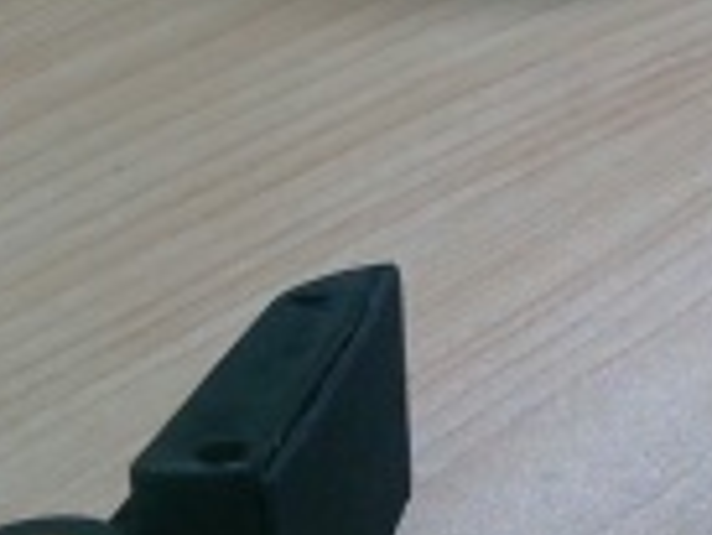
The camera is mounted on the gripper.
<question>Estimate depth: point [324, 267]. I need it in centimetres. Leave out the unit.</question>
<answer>18.6</answer>
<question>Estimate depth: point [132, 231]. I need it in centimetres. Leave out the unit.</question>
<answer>19.4</answer>
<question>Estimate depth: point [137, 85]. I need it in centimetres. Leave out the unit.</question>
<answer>22.2</answer>
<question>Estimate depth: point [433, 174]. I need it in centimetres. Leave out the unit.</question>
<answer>19.9</answer>
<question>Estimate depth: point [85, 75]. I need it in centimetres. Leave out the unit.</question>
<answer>22.4</answer>
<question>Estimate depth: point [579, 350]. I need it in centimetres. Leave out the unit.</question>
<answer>16.9</answer>
